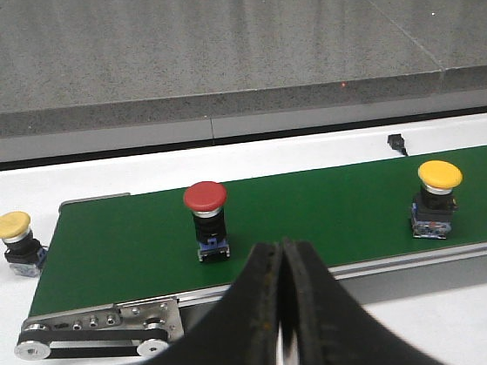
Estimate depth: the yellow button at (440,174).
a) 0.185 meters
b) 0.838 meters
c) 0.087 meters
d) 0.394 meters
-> d
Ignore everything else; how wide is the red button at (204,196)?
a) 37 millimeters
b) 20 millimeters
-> a
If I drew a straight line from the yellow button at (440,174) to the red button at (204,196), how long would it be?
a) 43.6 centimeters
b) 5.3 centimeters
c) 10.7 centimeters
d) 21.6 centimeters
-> d
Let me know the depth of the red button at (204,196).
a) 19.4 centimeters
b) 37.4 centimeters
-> b
